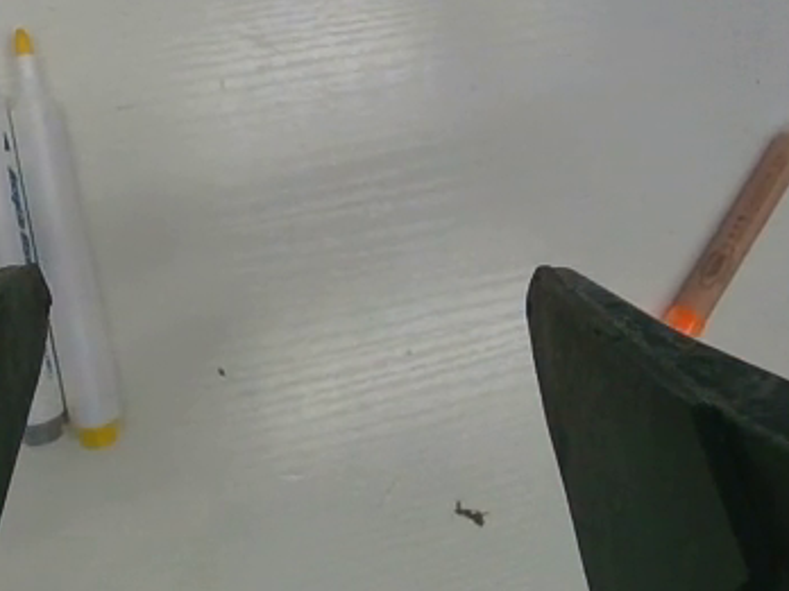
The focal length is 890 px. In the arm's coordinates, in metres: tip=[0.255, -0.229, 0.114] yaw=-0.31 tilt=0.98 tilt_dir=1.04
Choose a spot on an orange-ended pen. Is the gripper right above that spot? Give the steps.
Orange-ended pen: pixel (785, 152)
Spot straight below the gripper: (188, 264)
Gap right in the image: about 0.205 m
Gap up in the image: about 0.034 m
Image right, in the arm's axes = (cos(yaw), sin(yaw)) = (cos(-0.31), sin(-0.31)) = (0.952, -0.305)
Image up, in the arm's axes = (-sin(yaw), cos(yaw)) = (0.305, 0.952)
Move = gap right * image right + gap up * image up = 0.205 * (0.952, -0.305) + 0.034 * (0.305, 0.952) = (0.206, -0.030) m
New position = tip + move = (0.255, -0.229) + (0.206, -0.030) = (0.461, -0.259) m
Distance to move = sqrt(0.206^2 + (-0.030)^2) = 0.208 m
Lined up (within 0.02 m)? 0.208 >= 0.02, so no
